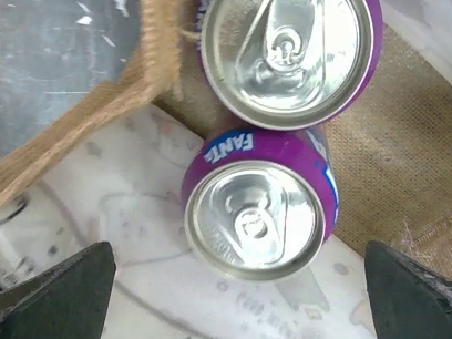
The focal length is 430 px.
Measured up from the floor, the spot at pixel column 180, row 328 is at 130 mm.
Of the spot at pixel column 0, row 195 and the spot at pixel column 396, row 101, the spot at pixel column 0, row 195 is higher.
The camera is 255 mm above the floor.
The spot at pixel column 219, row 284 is 105 mm above the floor.
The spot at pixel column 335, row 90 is 111 mm above the floor.
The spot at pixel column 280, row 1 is 111 mm above the floor.
